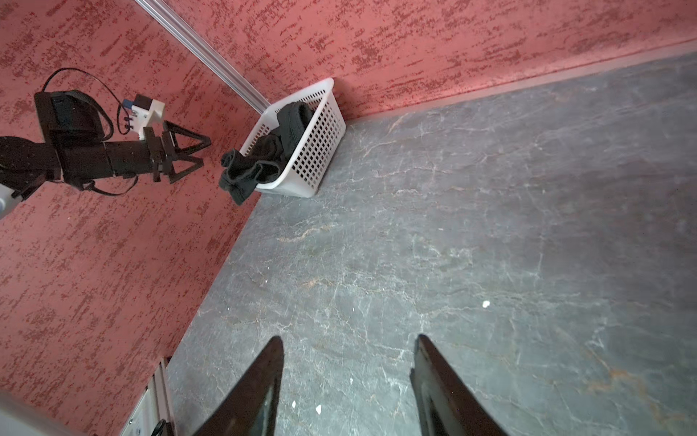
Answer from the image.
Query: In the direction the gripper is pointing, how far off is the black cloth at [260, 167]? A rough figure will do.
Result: Still 42cm.
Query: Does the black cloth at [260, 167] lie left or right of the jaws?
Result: Going by the photo, left.
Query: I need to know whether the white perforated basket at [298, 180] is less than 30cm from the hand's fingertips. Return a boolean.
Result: false
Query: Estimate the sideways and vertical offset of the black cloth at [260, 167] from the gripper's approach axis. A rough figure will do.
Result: To center the black cloth at [260, 167] on the tool axis, the gripper moves 16cm left and 6cm down.
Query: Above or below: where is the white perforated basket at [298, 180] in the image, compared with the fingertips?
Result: The white perforated basket at [298, 180] appears above the fingertips in the image.
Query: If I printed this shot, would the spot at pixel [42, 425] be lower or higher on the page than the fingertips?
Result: In the shot, the spot at pixel [42, 425] appears lower than the fingertips.
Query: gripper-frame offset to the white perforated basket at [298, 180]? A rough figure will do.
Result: It's 9cm left, 8cm down and 41cm forward in the gripper's frame.
